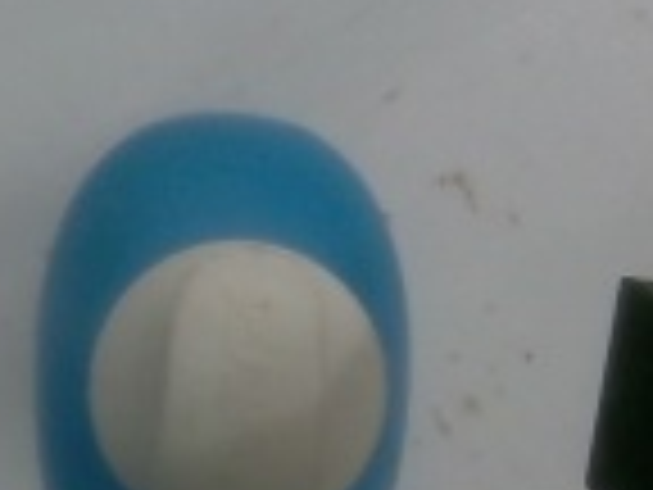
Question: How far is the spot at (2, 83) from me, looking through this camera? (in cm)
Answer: 28.3

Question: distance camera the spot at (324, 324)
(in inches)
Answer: 4.0

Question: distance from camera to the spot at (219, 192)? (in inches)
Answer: 5.1

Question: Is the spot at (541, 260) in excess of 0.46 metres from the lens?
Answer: nope

